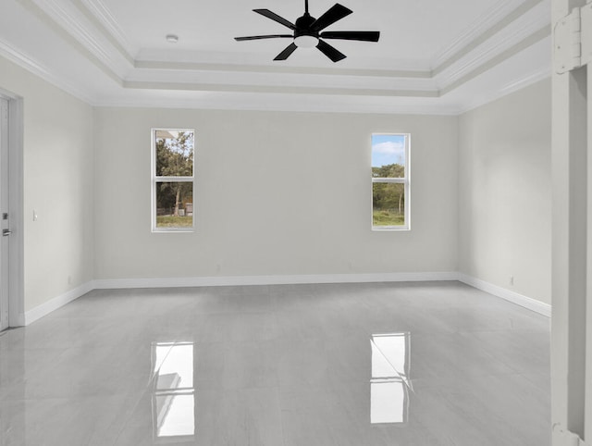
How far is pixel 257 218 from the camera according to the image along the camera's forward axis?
621 cm

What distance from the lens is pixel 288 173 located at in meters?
6.26

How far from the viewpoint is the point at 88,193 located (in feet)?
18.9

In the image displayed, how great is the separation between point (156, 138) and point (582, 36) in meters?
6.12

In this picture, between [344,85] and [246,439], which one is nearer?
[246,439]

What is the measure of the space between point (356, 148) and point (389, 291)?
2.29 metres

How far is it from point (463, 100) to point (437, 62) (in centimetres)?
91

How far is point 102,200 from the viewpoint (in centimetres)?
594

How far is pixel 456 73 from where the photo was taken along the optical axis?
5254 millimetres

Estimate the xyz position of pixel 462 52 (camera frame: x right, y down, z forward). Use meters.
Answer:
(2.04, -2.10, 4.89)

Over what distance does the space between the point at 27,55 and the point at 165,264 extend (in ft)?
10.4

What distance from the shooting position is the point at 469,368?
304cm

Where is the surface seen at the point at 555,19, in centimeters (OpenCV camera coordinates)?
(53, -41, 81)

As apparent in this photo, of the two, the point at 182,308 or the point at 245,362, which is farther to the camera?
the point at 182,308

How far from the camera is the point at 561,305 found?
81 centimetres

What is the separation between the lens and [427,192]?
6527 millimetres

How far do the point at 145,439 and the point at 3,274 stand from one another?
3.02 meters

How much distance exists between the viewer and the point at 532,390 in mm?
2674

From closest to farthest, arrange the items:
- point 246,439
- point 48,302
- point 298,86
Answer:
point 246,439 → point 48,302 → point 298,86

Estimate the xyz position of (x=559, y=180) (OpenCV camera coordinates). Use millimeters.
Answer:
(532, -85, 805)

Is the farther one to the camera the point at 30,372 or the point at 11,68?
the point at 11,68

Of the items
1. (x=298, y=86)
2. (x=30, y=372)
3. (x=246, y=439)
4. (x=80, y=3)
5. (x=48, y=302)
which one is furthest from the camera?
(x=298, y=86)

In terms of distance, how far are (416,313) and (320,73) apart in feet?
11.1
